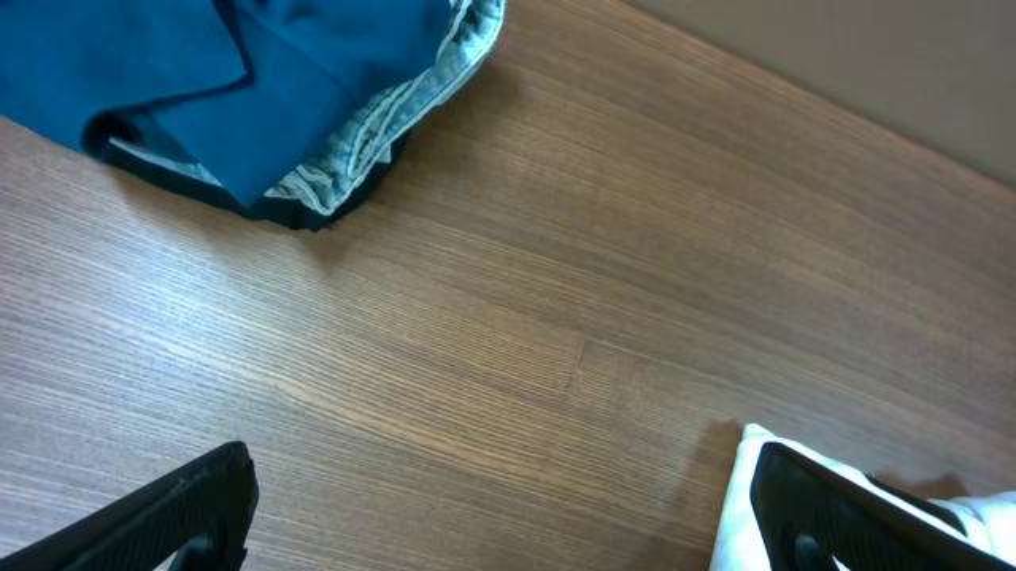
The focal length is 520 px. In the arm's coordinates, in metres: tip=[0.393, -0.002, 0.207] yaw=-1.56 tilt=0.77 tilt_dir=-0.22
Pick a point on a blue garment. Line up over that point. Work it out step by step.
Blue garment: pixel (242, 76)
Going straight down, the gripper lands at: (425, 447)
Offset right in the picture ≈ -0.096 m
Offset up in the picture ≈ 0.157 m
Picture right, in the arm's axes = (cos(yaw), sin(yaw)) = (cos(-1.56), sin(-1.56)) = (0.011, -1.000)
Picture up, in the arm's axes = (-sin(yaw), cos(yaw)) = (1.000, 0.011)
Move = offset right · picture right + offset up · picture up = -0.096 · (0.011, -1.000) + 0.157 · (1.000, 0.011) = (0.156, 0.098) m
Goal = tip + move = (0.393, -0.002) + (0.156, 0.098) = (0.549, 0.096) m
Distance to move = √(0.156² + 0.098²) = 0.184 m
Already lined up (within 0.02 m)? 0.184 ≥ 0.02, so no
